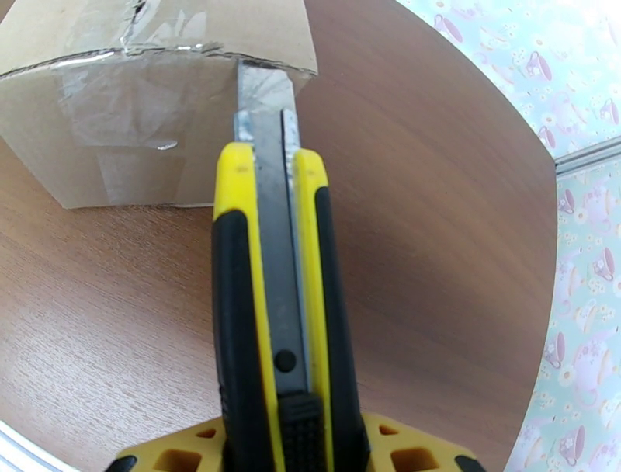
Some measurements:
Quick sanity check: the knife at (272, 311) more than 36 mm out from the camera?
Yes.
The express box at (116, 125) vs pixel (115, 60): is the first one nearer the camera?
No.
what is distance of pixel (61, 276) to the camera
19.0 cm.
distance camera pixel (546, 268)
41.6 cm.
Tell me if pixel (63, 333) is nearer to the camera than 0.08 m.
No.
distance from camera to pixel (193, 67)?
8.6 cm.
